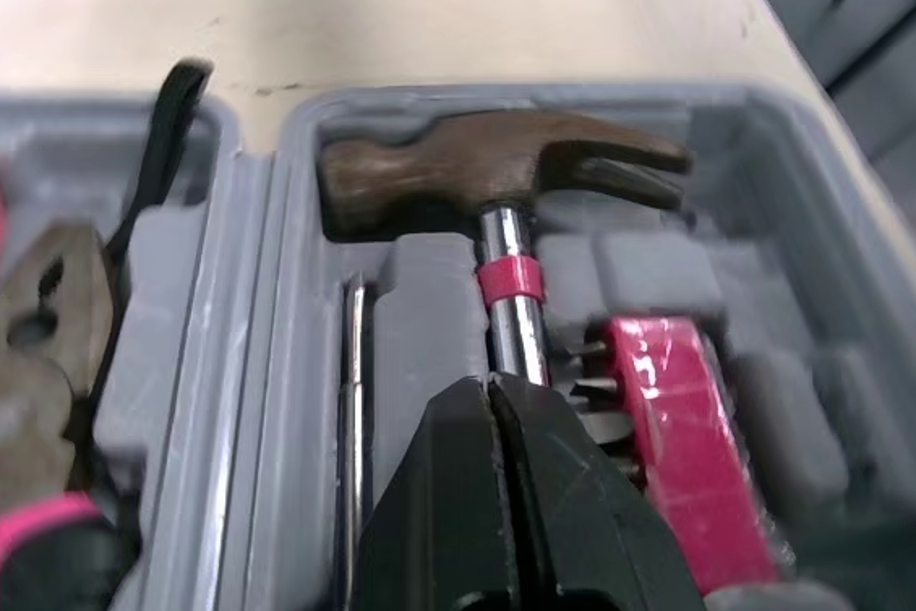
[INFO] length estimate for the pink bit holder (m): 0.044
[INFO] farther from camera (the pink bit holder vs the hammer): hammer
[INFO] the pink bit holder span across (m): 0.015
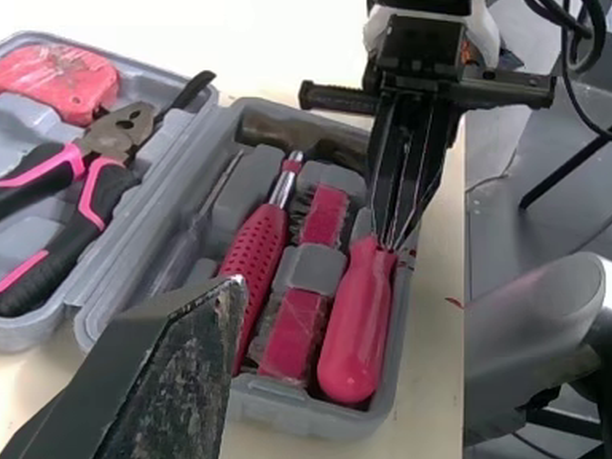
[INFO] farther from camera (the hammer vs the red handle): hammer
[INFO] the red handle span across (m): 0.023
